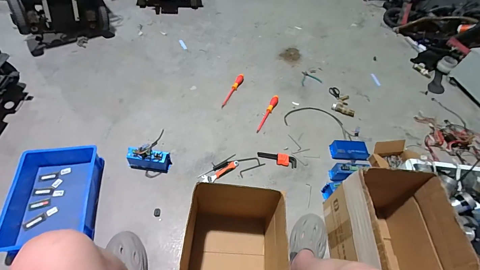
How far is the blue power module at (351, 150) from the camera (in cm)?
114.9
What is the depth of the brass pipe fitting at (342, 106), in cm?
130.9
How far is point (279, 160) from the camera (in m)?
1.103
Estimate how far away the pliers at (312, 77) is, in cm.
143.6
